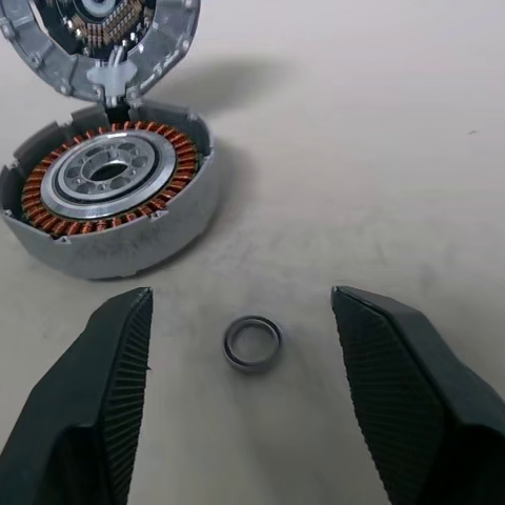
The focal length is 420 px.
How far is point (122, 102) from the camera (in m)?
0.203
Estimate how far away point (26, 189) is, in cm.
18.2
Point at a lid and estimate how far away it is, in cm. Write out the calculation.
Pixel: (103, 52)
Endpoints: (18, 53), (185, 53)
Apparent span = 185 − 18 = 167 px
Actual span ≈ 7.9 cm
Distance from the camera = focal length × actual span / apparent span = 420 × 7.9 / 167 = 19.9 cm
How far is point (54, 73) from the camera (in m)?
0.199
